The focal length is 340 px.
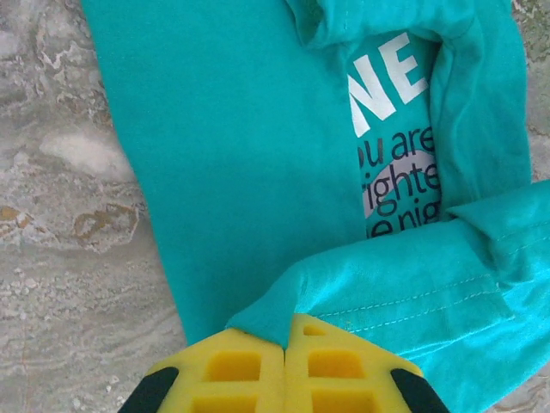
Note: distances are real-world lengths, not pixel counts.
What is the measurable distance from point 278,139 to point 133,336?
97 millimetres

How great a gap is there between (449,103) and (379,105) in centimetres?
4.0

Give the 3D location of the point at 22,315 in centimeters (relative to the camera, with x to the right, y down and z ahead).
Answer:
(-8.8, 3.7, 11.5)

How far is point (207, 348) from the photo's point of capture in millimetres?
71

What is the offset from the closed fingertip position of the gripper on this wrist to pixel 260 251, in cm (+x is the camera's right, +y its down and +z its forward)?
(-0.9, -1.7, 4.6)

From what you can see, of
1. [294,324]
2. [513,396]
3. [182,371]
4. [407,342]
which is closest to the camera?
[182,371]

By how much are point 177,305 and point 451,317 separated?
10.4 cm

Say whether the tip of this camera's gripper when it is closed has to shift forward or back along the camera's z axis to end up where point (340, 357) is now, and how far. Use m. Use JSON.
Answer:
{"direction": "back", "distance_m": 0.022}

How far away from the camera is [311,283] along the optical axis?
0.346 feet

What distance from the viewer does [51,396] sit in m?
0.119

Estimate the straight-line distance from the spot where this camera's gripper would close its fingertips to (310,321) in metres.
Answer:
0.013

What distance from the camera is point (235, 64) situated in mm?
133

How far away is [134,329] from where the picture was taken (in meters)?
0.130

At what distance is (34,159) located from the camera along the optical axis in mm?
114

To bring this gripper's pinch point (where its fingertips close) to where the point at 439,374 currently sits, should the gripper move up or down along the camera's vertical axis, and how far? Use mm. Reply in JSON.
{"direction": "down", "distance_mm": 50}

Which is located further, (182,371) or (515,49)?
(515,49)

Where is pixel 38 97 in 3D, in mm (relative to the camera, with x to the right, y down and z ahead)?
(-82, -37, 113)

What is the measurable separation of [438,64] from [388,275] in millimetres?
119

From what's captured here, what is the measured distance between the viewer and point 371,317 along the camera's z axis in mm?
116

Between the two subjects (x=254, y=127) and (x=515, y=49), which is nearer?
(x=254, y=127)

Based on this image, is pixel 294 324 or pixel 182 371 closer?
pixel 182 371

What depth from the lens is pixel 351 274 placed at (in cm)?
11.5

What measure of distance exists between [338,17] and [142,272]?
0.399 feet

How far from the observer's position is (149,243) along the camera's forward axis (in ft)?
0.428

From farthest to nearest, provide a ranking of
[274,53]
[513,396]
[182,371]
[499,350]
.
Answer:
[513,396] → [499,350] → [274,53] → [182,371]

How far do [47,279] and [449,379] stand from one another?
0.619ft

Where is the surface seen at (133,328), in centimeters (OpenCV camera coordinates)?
(-5.6, 4.7, 13.0)
